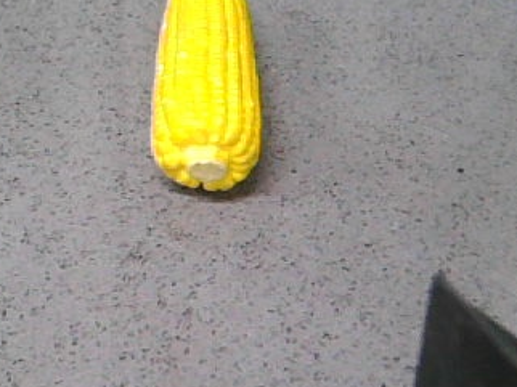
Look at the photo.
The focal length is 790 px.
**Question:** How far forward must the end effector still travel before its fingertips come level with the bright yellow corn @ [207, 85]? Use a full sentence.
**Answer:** In the gripper's forward direction, the gap from the tips to the bright yellow corn @ [207, 85] measures 9.8 inches.

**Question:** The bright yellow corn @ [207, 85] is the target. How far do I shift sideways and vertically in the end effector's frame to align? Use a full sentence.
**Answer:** The alignment correction needed for the bright yellow corn @ [207, 85] in the tool frame is 0.4 inches right and 1.1 inches down.

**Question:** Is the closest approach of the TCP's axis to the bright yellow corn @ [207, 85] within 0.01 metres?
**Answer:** No

